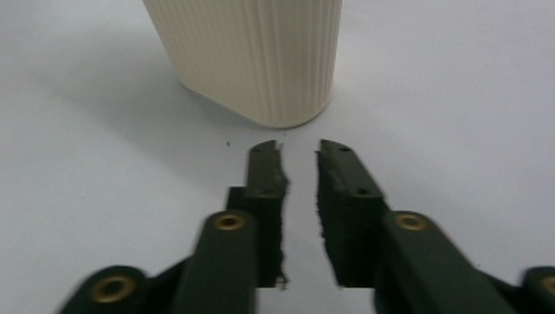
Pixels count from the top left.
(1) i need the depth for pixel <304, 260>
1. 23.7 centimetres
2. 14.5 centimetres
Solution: 2. 14.5 centimetres
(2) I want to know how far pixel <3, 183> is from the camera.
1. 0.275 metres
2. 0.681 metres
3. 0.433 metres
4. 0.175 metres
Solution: 4. 0.175 metres
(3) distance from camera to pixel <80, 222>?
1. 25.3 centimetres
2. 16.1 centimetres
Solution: 2. 16.1 centimetres
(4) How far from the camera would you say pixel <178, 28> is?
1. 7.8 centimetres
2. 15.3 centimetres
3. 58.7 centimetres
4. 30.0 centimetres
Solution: 2. 15.3 centimetres
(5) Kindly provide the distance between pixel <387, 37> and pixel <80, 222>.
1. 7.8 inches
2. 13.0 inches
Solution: 1. 7.8 inches
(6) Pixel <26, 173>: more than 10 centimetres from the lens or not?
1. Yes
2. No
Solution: 1. Yes
